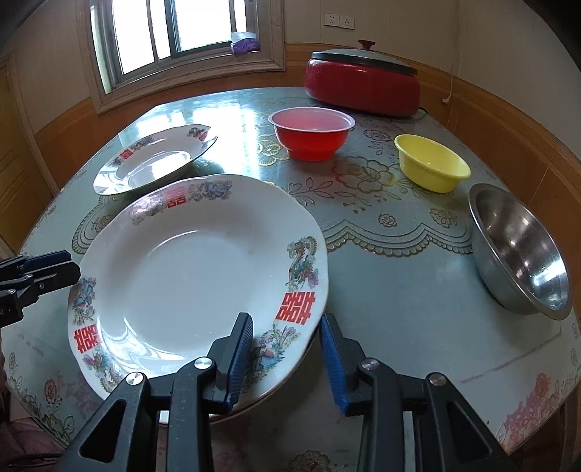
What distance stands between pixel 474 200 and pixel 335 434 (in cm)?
22.8

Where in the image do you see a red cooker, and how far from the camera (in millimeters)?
(361, 84), 436 millimeters

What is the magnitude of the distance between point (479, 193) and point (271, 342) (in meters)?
0.246

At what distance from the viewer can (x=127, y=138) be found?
0.466 m

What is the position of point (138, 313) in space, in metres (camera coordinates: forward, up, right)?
(0.142, -0.057, -0.116)

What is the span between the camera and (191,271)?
0.559 ft

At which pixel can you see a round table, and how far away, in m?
(403, 280), 0.179 m

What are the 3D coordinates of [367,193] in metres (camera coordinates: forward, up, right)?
(0.260, 0.051, 0.090)

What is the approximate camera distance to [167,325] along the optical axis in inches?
5.48

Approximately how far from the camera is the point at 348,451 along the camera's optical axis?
93 millimetres

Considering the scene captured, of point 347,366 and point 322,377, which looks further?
point 322,377

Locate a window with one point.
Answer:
(180, 27)

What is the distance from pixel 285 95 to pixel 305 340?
2.266 ft

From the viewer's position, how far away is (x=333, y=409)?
0.373ft

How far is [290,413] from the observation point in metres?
0.113

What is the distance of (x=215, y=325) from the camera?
0.141 m

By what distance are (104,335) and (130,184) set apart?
246mm

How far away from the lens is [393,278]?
0.181 m

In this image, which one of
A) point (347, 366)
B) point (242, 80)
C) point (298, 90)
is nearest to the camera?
point (347, 366)

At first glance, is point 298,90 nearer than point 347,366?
No
